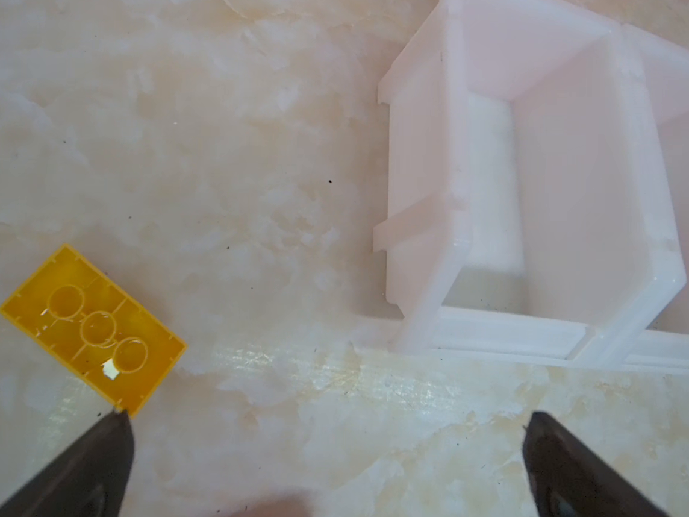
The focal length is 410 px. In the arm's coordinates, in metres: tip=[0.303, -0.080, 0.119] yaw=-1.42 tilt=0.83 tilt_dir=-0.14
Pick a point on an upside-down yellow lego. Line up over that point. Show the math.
Upside-down yellow lego: pixel (93, 329)
Spot straight below the gripper: (252, 389)
Offset right in the image: about -0.068 m
Offset up in the image: about 0.024 m
Image right, in the arm's axes = (cos(yaw), sin(yaw)) = (cos(-1.42), sin(-1.42)) = (0.150, -0.989)
Image up, in the arm's axes = (-sin(yaw), cos(yaw)) = (0.989, 0.150)
Move = offset right * image right + offset up * image up = -0.068 * (0.150, -0.989) + 0.024 * (0.989, 0.150) = (0.014, 0.071) m
New position = tip + move = (0.303, -0.080) + (0.014, 0.071) = (0.317, -0.009) m
Distance to move = sqrt(0.014^2 + 0.071^2) = 0.072 m
Lined up to begin with (within 0.02 m)? 0.072 >= 0.02, so no
